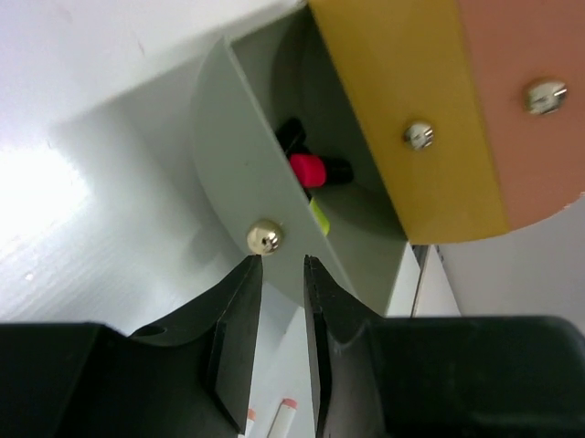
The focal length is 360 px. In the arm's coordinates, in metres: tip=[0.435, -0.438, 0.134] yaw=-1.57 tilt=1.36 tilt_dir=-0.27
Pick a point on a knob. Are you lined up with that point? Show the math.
Knob: pixel (264, 237)
Spot straight below the gripper: (142, 292)
Gap right in the picture ≈ 0.041 m
Gap up in the picture ≈ 0.031 m
Picture right, in the arm's axes = (cos(yaw), sin(yaw)) = (cos(-1.57), sin(-1.57)) = (0.001, -1.000)
Picture up, in the arm's axes = (-sin(yaw), cos(yaw)) = (1.000, 0.001)
Move = gap right × picture right + gap up × picture up = 0.041 × (0.001, -1.000) + 0.031 × (1.000, 0.001) = (0.031, -0.041) m
Goal = tip + move = (0.435, -0.438) + (0.031, -0.041) = (0.466, -0.479) m
Distance to move = √(0.031² + (-0.041)²) = 0.051 m
Lined up (within 0.02 m)? 0.051 ≥ 0.02, so no
